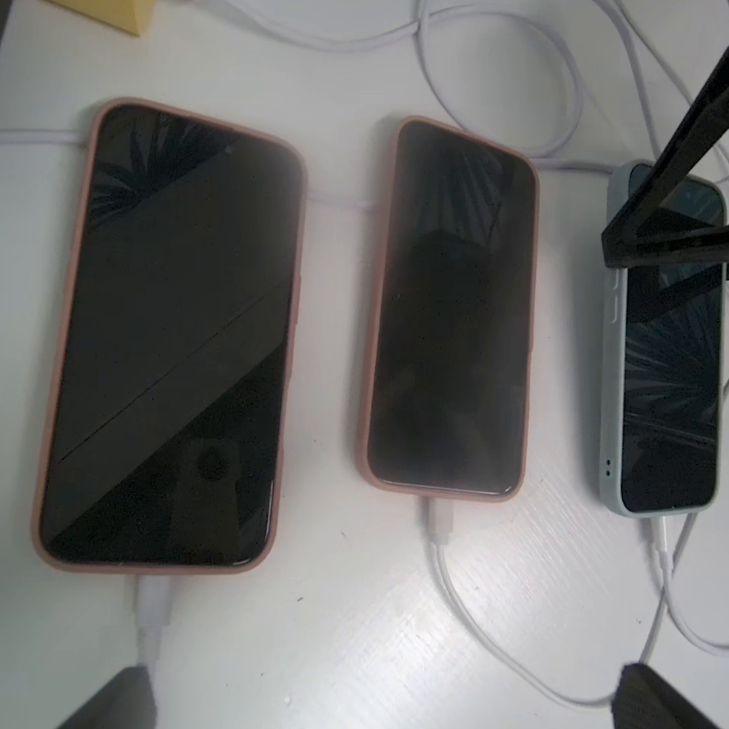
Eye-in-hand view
Is the larger pink-cased phone seen at [124, 101] inside 320 millimeters of the manipulator's finger tips? Return a boolean.

True

Compute the lateral displacement of the smaller pink-cased phone seen at [445, 397] from the center of the fingertips. Answer in millimetres.

right: 26

Report the distance the smaller pink-cased phone seen at [445, 397] lies ahead of the fingertips along the gripper's heading. Answer in millimetres. Leave out the unit.

119

